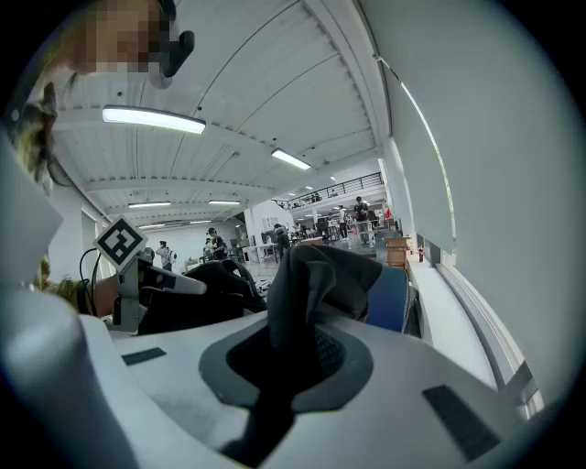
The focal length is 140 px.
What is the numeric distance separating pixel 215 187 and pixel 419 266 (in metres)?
4.689

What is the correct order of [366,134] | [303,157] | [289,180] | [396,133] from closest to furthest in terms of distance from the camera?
[396,133] < [366,134] < [303,157] < [289,180]

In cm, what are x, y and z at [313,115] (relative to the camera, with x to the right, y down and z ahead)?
(32.0, -196.5, 175.7)

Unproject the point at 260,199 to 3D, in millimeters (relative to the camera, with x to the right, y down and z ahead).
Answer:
(-1283, -1571, 5199)

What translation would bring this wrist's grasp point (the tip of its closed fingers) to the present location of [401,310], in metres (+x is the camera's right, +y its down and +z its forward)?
(0.519, 0.286, 0.408)

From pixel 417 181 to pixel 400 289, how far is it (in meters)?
1.513

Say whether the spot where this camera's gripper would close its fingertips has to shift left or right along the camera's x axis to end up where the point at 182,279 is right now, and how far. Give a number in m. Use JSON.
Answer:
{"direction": "left", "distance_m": 0.167}

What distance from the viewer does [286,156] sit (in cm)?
231.7

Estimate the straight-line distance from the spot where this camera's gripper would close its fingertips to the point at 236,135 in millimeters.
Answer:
2606

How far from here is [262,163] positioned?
3.010 meters

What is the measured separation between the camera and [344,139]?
99.52 inches

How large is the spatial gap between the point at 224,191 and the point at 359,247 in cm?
460.6

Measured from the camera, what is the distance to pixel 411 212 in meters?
1.972

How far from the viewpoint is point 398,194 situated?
2.071m

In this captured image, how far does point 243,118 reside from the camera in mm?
1558

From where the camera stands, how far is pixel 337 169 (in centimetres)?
365.4

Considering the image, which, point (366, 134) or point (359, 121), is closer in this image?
point (359, 121)

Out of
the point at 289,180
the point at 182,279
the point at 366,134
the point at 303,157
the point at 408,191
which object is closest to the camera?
the point at 182,279

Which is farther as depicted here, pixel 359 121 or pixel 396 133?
pixel 359 121

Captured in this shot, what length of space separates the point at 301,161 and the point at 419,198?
7.333 feet

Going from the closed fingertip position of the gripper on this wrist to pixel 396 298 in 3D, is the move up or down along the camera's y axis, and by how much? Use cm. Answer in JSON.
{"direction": "down", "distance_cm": 23.6}

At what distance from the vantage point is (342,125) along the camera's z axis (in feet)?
6.776

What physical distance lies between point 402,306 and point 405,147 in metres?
2.055

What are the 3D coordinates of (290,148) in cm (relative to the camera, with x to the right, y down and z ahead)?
(-5.8, -194.0, 265.0)

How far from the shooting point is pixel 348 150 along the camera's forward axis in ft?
9.878

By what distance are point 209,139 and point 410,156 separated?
2.945 meters
